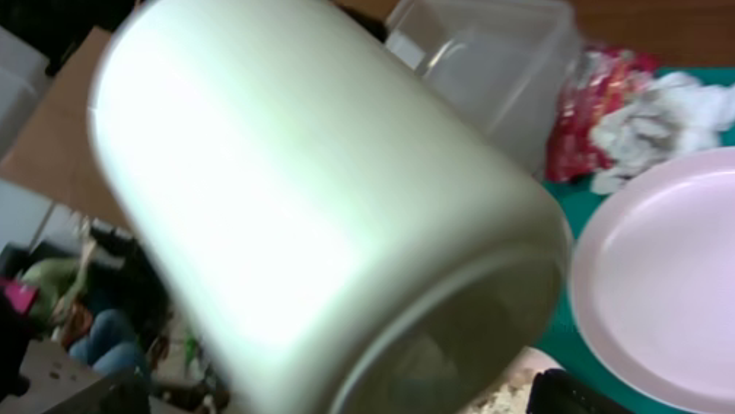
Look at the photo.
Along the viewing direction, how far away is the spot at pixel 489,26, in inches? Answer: About 22.8 inches.
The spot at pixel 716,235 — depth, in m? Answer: Depth: 0.346 metres.
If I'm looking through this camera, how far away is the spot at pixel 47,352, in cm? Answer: Close to 30.6 centimetres.
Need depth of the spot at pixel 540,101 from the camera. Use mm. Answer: Around 434 millimetres.
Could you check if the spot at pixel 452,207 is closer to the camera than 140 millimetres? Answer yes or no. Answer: yes
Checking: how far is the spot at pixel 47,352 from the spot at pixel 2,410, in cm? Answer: Just about 4.8 centimetres.
